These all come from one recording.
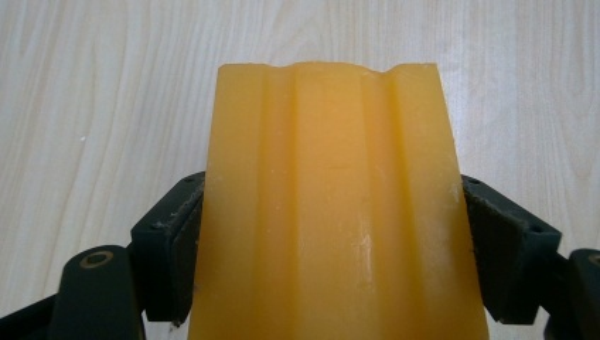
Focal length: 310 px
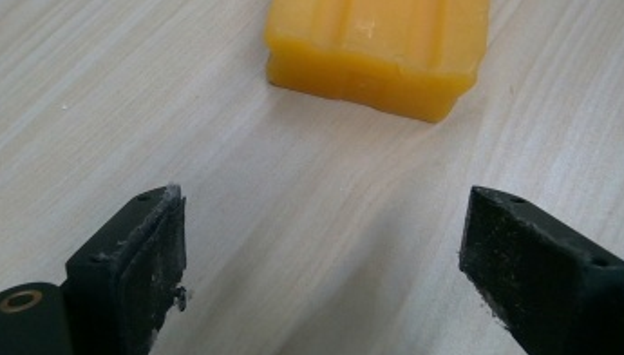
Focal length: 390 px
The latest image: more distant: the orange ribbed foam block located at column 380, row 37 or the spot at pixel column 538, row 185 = The spot at pixel column 538, row 185
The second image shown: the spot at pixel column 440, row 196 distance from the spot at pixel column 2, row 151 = 15.9 centimeters
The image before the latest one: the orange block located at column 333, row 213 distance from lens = 7.5 centimeters
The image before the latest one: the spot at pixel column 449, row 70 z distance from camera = 18.8 centimeters
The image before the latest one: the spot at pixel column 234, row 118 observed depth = 8.3 centimeters
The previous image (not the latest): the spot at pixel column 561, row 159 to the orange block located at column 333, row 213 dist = 17.7 centimeters
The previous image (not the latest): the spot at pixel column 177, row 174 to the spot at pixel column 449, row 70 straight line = 17.8 centimeters
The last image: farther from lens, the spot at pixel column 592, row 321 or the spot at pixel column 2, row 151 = The spot at pixel column 2, row 151
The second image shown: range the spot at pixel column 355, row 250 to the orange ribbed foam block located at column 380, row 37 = 7.0 centimeters
